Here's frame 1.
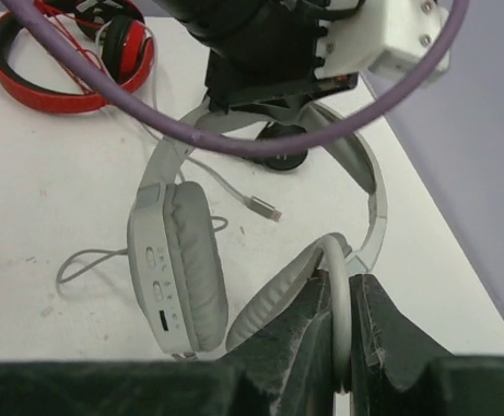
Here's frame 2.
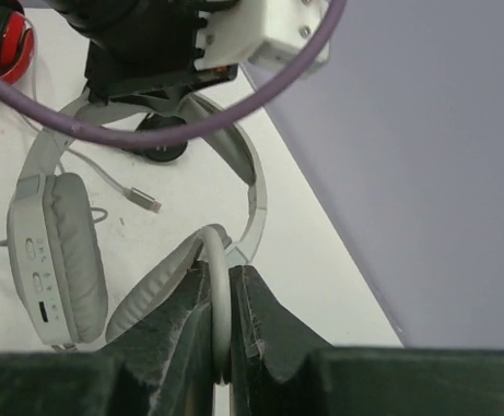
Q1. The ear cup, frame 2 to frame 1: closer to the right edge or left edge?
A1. right edge

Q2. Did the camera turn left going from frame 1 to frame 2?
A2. no

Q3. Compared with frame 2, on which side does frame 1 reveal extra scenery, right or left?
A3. left

